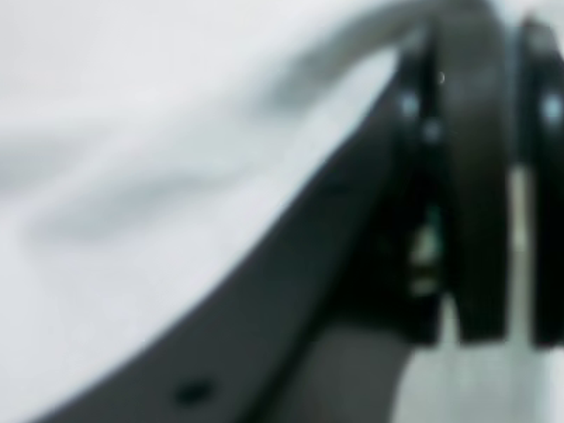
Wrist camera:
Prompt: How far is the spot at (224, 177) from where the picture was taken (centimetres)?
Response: Close to 20.8 cm.

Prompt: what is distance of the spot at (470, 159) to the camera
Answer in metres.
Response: 0.093 m from the camera.

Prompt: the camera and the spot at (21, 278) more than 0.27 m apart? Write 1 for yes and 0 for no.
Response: 0

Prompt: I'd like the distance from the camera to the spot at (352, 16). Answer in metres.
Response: About 0.201 m.

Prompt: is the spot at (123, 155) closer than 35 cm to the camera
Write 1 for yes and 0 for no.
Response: 1

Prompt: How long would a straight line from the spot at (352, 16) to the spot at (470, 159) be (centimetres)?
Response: ~11.7 cm

